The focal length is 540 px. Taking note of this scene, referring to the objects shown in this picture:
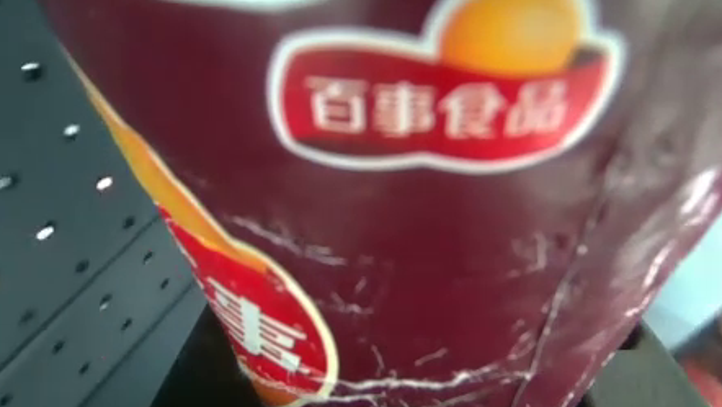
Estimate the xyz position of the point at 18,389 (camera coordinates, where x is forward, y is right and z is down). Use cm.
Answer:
(19.4, -12.6, 6.9)

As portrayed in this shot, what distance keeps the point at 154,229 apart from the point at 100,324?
4.4 cm

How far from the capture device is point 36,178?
167 millimetres

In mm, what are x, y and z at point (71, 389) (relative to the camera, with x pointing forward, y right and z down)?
(219, -120, 77)

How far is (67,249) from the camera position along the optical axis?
7.41 inches

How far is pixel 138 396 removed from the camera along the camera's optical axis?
24.2 cm

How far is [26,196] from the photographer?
16.6 cm

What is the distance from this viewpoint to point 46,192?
0.172m

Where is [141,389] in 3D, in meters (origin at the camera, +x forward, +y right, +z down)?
(0.243, -0.101, 0.086)

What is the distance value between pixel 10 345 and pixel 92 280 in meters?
0.035

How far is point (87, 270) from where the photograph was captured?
0.201 metres

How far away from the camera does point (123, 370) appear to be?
240mm

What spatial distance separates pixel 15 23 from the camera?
143mm

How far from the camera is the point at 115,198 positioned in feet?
0.652
